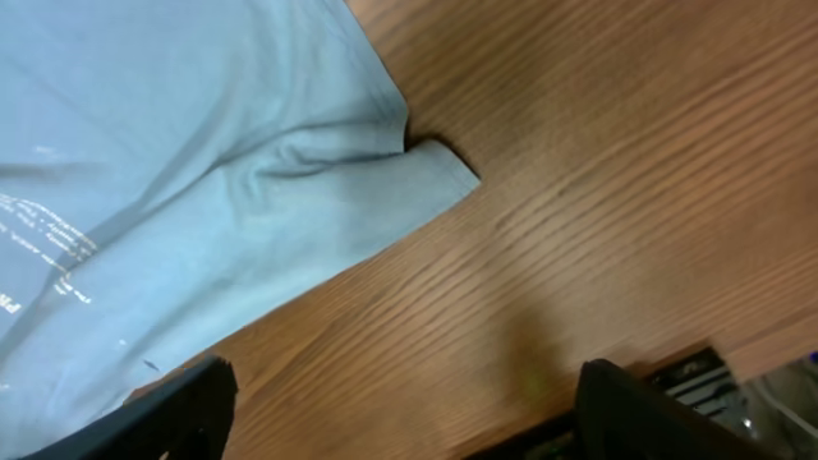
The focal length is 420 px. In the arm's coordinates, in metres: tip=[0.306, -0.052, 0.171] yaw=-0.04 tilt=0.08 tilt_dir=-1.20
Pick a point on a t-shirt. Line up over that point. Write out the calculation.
T-shirt: pixel (211, 178)
Spot straight below the gripper: (398, 144)
Offset right in the image ≈ -0.119 m
Offset up in the image ≈ -0.023 m
Image right, in the arm's axes = (cos(yaw), sin(yaw)) = (cos(-0.04), sin(-0.04)) = (0.999, -0.040)
Image up, in the arm's axes = (-sin(yaw), cos(yaw)) = (0.040, 0.999)
Move = offset right × image right + offset up × image up = -0.119 × (0.999, -0.040) + (-0.023) × (0.040, 0.999) = (-0.120, -0.018) m
Target = tip + move = (0.306, -0.052) + (-0.120, -0.018) = (0.186, -0.070) m
Length of the move = √((-0.120)² + (-0.018)²) = 0.121 m
Lined up to begin with (within 0.02 m)? 0.121 ≥ 0.02, so no
